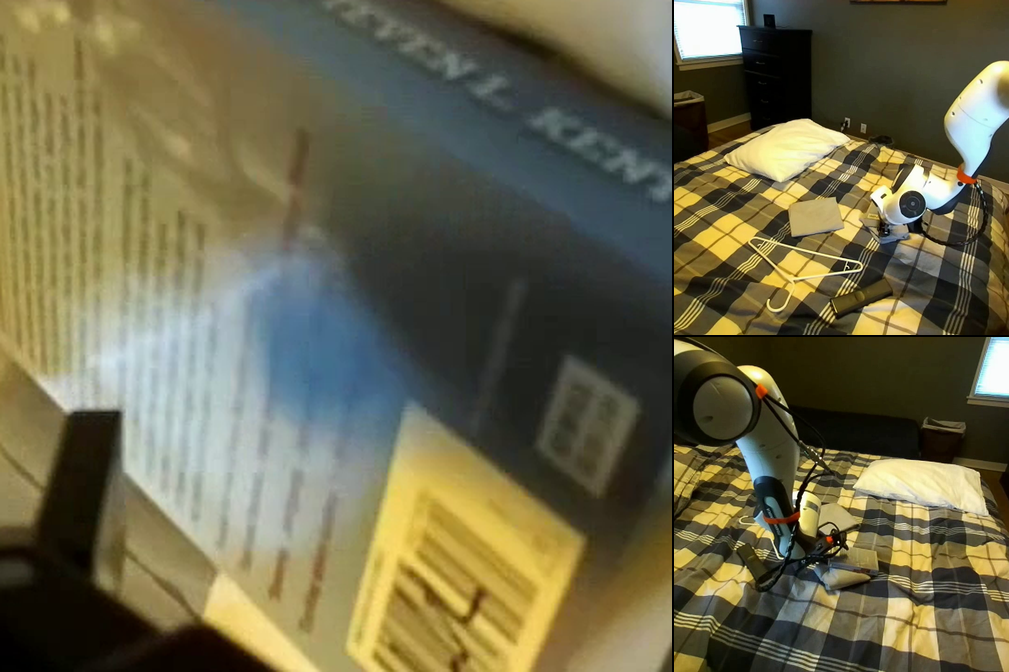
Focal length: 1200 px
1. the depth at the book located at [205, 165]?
17.3cm.
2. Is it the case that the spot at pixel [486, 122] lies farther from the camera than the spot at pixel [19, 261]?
Nope.
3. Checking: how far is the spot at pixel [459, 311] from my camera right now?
14.6cm.
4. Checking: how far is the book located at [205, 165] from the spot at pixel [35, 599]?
8.1cm.
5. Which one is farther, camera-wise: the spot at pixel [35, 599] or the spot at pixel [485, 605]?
The spot at pixel [485, 605].
